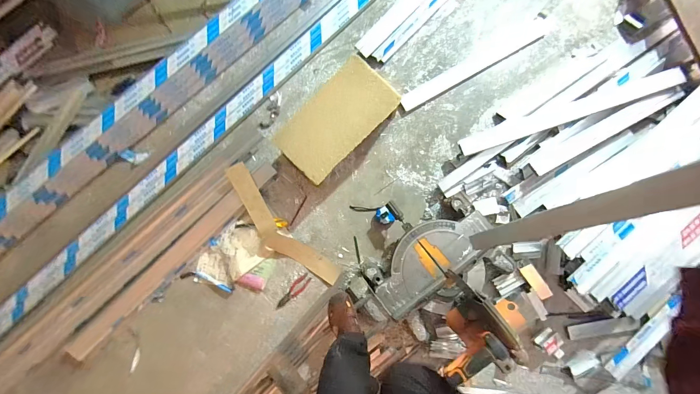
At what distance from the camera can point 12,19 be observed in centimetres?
135.8

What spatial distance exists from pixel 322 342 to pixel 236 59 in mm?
1252

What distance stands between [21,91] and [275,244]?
1.278m

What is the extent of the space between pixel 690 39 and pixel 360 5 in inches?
51.54

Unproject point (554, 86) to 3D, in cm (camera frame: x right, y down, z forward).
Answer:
(86.4, -46.6, 128.4)

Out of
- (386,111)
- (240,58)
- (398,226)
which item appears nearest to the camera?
(386,111)

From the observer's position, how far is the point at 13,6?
4.472ft

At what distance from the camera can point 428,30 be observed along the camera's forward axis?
1.319 meters

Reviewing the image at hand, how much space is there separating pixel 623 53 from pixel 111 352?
2.410 metres

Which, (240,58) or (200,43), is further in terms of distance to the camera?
(240,58)

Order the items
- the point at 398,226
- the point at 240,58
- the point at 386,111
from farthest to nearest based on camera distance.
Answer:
the point at 240,58, the point at 398,226, the point at 386,111

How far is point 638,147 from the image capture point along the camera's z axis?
1158 millimetres

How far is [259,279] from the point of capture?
1.226 metres

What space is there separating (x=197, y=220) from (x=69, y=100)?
746 mm

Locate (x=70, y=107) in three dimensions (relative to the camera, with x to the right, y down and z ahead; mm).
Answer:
(-1170, -375, 1271)

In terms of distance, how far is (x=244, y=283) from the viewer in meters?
1.218

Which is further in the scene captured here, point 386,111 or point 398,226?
point 398,226

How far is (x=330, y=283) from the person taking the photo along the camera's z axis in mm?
1227

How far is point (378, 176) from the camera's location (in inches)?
50.28

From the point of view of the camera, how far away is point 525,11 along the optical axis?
133.9 cm

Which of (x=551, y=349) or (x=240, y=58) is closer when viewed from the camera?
(x=551, y=349)

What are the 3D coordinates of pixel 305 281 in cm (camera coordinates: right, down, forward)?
(-17.8, 34.1, 123.1)

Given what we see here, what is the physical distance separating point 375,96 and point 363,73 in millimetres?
92
